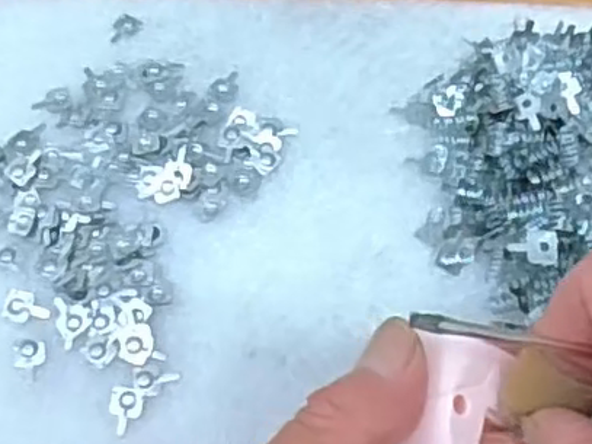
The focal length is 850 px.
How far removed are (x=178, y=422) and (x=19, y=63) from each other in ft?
0.487

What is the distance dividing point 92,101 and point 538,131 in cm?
15.6

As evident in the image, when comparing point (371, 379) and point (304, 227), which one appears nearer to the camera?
point (371, 379)

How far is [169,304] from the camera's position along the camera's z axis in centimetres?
27.2

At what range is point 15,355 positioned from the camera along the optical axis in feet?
0.860

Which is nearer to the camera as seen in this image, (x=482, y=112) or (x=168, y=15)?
(x=482, y=112)

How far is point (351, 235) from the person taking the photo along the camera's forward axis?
0.939ft

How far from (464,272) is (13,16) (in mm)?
195

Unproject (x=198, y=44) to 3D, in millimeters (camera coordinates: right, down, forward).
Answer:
(-37, -68, 321)

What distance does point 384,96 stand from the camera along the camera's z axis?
0.311 m

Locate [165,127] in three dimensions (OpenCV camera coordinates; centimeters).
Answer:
(-4.7, -3.4, 30.1)

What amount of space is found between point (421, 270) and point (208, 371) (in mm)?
75

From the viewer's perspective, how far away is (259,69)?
316 millimetres

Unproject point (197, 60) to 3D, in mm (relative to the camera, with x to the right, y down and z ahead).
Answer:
(-37, -61, 317)

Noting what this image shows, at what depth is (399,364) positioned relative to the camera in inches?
7.68

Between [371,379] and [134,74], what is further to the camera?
[134,74]

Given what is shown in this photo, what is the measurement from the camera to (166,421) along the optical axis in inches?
10.08

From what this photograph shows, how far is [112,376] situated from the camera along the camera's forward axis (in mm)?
261

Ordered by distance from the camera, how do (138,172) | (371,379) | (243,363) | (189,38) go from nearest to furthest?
(371,379) → (243,363) → (138,172) → (189,38)

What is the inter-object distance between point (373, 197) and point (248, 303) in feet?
0.186

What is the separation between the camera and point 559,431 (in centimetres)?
18.1

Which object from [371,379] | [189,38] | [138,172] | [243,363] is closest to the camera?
[371,379]

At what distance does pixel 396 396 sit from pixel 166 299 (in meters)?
0.103
